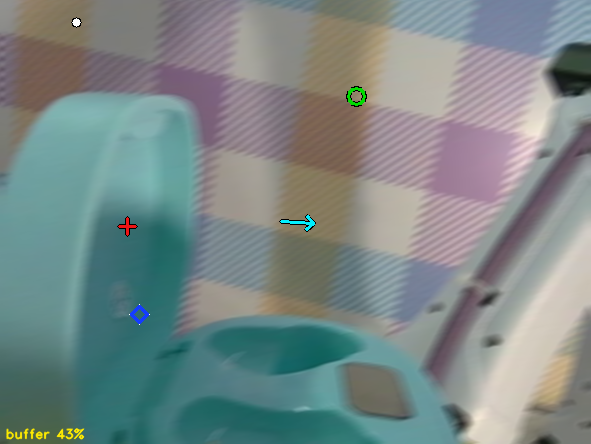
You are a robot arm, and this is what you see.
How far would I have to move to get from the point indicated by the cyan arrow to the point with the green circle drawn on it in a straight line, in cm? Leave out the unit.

16.5

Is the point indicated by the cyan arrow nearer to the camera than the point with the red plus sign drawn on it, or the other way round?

point with the red plus sign drawn on it

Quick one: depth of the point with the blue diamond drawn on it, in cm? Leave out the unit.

9.2

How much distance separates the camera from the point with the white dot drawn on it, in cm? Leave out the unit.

71.5

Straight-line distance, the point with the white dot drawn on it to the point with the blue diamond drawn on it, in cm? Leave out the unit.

71.3

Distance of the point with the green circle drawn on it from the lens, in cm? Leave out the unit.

70.9

